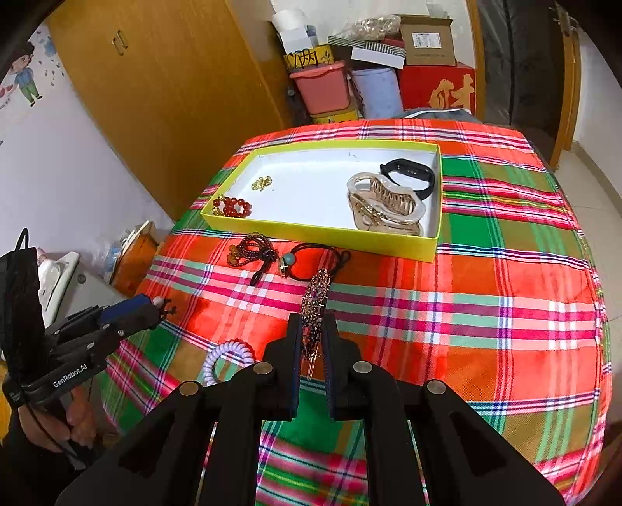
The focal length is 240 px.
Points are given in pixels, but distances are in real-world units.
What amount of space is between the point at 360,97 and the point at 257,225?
940 millimetres

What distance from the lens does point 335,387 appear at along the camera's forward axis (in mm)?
70

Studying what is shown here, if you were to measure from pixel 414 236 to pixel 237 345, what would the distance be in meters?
0.17

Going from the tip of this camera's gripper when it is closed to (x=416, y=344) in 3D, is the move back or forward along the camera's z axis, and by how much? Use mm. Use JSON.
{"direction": "forward", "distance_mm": 29}

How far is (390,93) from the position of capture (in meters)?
0.79

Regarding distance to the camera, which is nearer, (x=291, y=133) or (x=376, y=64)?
(x=291, y=133)

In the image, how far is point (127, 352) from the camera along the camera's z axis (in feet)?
0.77

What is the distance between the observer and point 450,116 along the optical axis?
2.232 ft

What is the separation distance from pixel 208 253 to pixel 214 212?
2.06 inches

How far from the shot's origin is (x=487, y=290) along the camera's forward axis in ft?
0.52

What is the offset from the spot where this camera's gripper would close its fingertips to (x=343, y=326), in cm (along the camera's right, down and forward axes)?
(2.6, 1.5, 5.6)

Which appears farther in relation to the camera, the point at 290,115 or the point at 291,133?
the point at 290,115

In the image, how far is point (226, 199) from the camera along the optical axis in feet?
0.96

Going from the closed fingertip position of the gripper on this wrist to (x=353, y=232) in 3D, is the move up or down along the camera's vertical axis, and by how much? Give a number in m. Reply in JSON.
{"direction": "up", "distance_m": 0.061}

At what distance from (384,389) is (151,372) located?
0.871 feet

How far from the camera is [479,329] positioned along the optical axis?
145mm

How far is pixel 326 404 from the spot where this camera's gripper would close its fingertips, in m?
0.07

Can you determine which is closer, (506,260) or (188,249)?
(506,260)

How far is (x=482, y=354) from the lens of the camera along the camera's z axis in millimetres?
134

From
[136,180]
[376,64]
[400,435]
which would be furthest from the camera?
[136,180]

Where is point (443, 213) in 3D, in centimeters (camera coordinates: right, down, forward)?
(13.9, -4.9, 21.6)

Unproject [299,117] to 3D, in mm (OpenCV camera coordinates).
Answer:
(-37, -580, 841)

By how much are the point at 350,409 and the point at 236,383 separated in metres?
0.04

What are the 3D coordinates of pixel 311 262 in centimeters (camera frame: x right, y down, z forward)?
(0.3, 0.1, 23.0)

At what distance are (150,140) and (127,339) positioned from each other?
34.99 inches

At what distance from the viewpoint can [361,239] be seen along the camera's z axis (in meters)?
0.20

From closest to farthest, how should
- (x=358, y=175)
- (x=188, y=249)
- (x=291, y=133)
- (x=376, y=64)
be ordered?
(x=358, y=175), (x=188, y=249), (x=291, y=133), (x=376, y=64)
